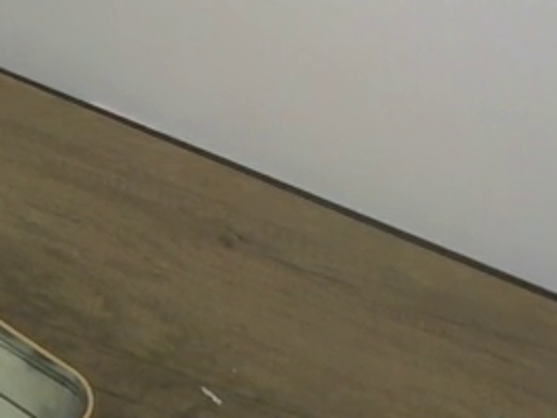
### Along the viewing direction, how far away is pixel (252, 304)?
22.8 inches

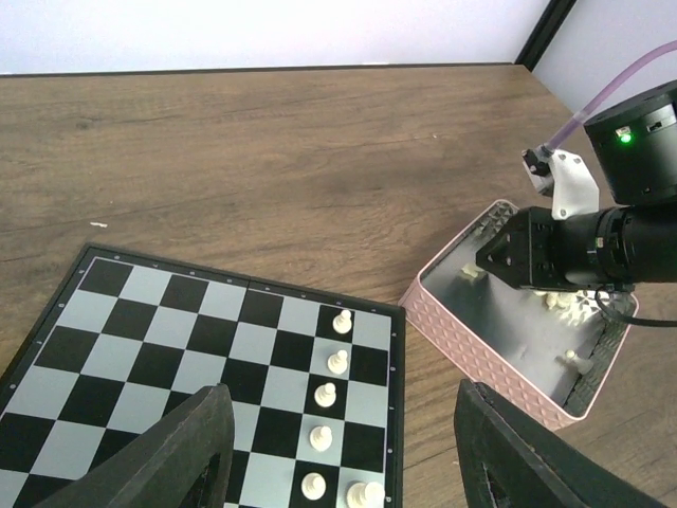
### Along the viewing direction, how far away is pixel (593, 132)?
10.1 inches

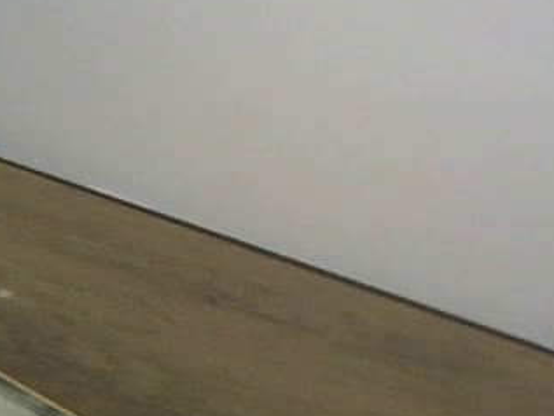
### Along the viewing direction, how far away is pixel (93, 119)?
25.2 inches

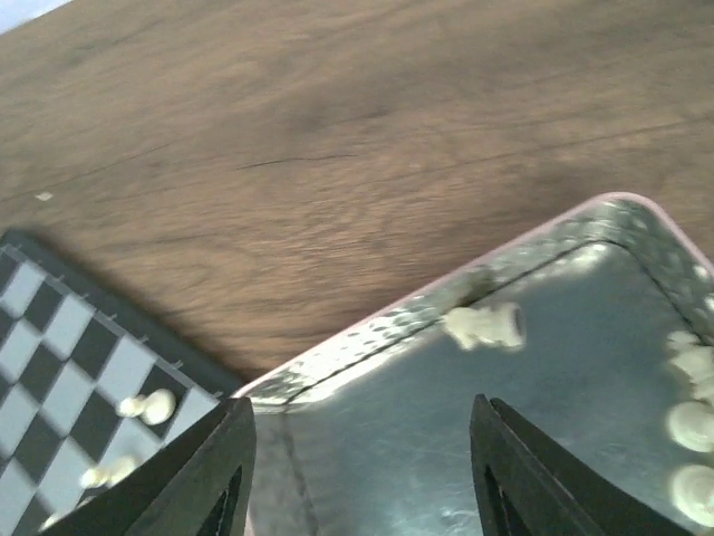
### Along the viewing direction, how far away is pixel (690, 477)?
5.6 inches

